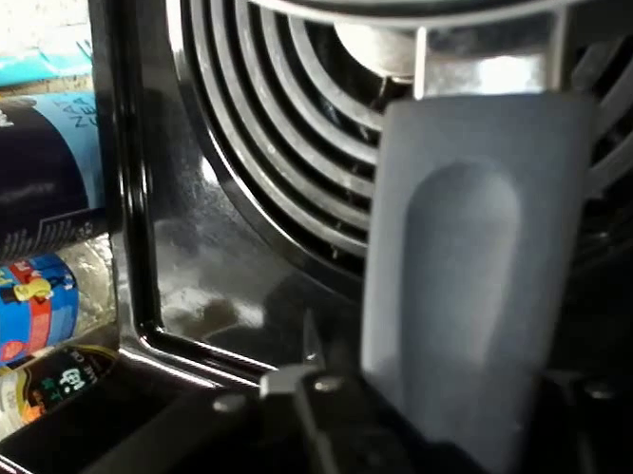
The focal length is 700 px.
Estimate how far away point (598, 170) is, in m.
0.209
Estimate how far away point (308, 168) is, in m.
0.282
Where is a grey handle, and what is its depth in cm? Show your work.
Location: (483, 155)
Edge pixels: (437, 440), (494, 96)
Apparent span = sqrt((494 - 437)^2 + (440 - 96)^2) = 349 px
Real span: about 6.0 cm
Distance from the camera = focal length * real span / apparent span = 700 * 6.0 / 349 = 12.0 cm
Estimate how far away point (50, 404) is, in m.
0.415
